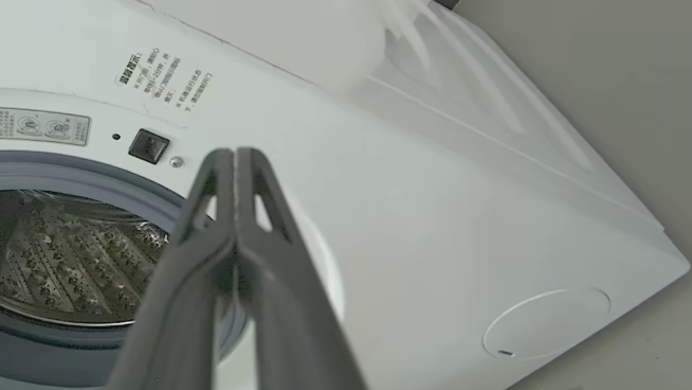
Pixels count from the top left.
Which would the camera see as farther away: the spot at pixel (340, 47) or the spot at pixel (566, 166)? the spot at pixel (566, 166)
For this photo, is the spot at pixel (431, 346) or the spot at pixel (216, 98) closer to the camera? the spot at pixel (216, 98)
Determine whether the spot at pixel (73, 21) is positioned farther from the camera than the spot at pixel (161, 160). True or false? false
What's the range from the camera to the spot at pixel (99, 144), in metres? approx. 0.327 metres
Straight-line distance, the spot at pixel (216, 98) to the spot at pixel (73, 21), in metres? approx. 0.091 metres
